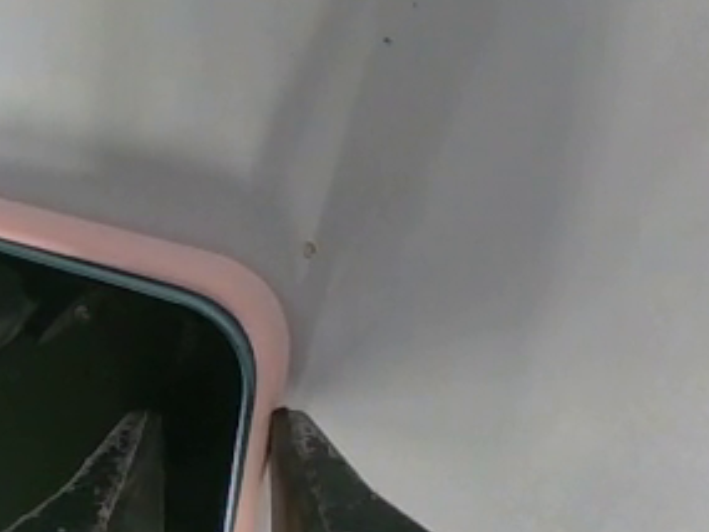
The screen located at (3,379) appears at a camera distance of 6 inches.
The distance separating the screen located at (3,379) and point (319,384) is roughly 2 inches.
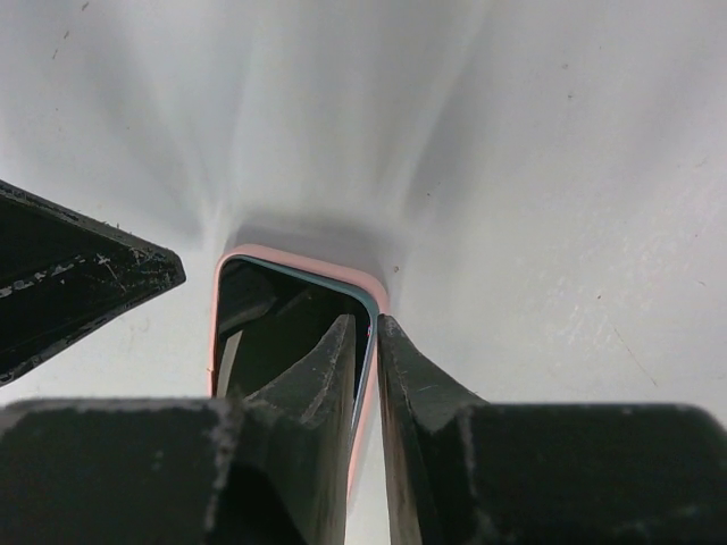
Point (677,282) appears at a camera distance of 6 inches.
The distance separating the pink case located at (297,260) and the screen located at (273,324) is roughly 1 inch.
